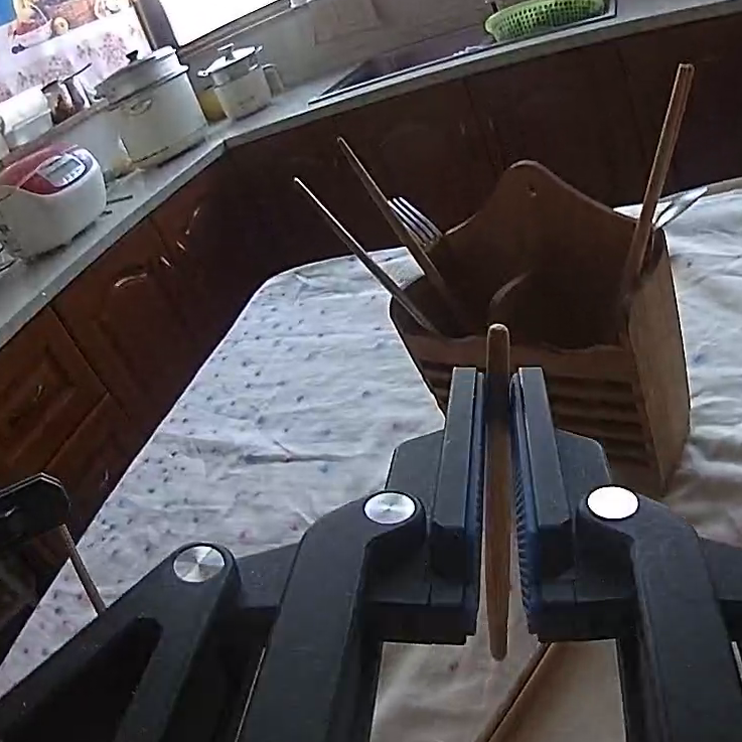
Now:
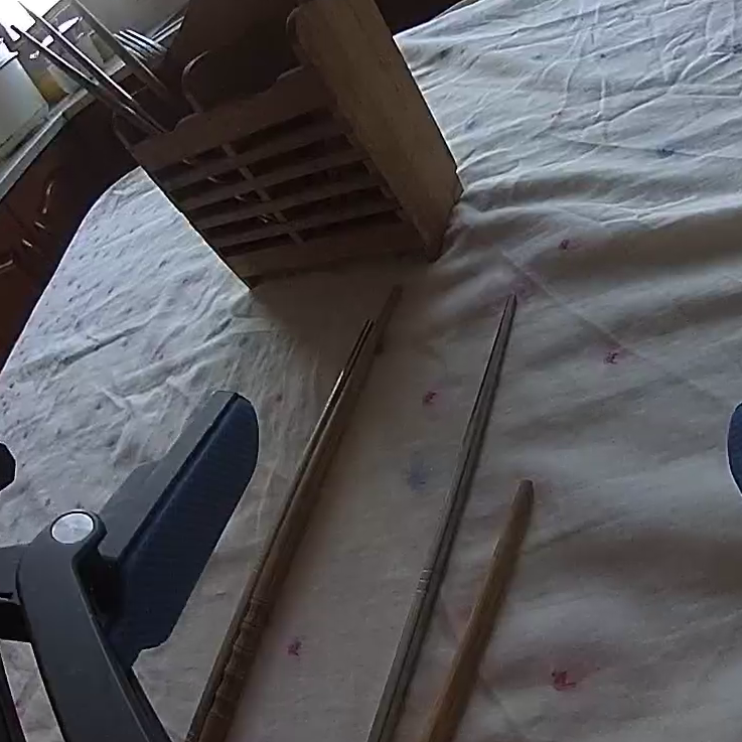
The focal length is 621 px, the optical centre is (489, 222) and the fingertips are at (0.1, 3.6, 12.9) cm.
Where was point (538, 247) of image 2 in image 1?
out of view
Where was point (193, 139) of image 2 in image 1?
[478, 356]
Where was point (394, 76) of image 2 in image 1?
[673, 345]
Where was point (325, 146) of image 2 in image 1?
[611, 404]
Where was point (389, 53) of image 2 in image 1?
[676, 323]
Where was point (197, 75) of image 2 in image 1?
[501, 305]
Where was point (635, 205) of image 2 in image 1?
out of view
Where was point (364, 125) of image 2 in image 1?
[651, 396]
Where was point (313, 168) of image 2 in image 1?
[592, 414]
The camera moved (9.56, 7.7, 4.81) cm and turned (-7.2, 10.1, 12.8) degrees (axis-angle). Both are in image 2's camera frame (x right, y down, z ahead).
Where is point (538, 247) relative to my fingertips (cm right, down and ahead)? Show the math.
In image 1: out of view, so can't triangulate
Depth by eye ~ 27.4 cm
Right of the camera = (x - centre x) * depth / focal length = (538 - 489) * 27.4 / 621 = 2.2 cm
Down from the camera = (y - centre y) * depth / focal length = (247 - 222) * 27.4 / 621 = 1.1 cm
Offset = (right, down, depth) - fingertips = (2.2, 1.1, 27.4) - (0.1, 3.6, 12.9) = (2.1, -2.5, 14.5) cm
Between the fingers? no
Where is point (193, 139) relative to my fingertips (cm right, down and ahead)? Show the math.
In image 1: (478, 356)
Lens distortion: too large to triangulate
Depth by eye ~ 27.8 cm
Right of the camera ~ -14.5 cm
Down from the camera ~ -4.1 cm
Offset = (right, down, depth) - fingertips = (-14.5, -4.1, 27.8) - (0.1, 3.6, 12.9) = (-14.6, -7.7, 14.9) cm
Between the fingers? no
